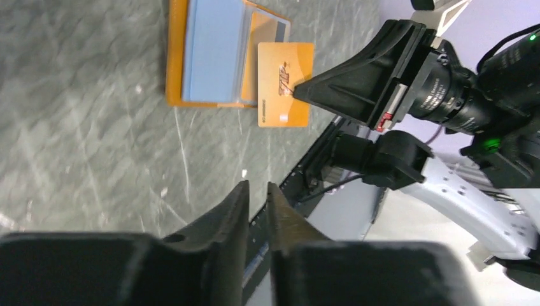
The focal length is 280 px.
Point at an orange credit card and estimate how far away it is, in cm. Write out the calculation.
Position in the image: (285, 83)
Endpoints: (285, 42), (285, 127)
Size in pixels = 127 - 42 = 85 px
Actual size ≈ 8.6 cm
Distance from the camera = focal length × actual size / size in pixels = 280 × 8.6 / 85 = 28.3 cm
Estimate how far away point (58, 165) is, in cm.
18.2
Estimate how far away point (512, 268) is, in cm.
40.3
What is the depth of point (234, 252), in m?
0.09
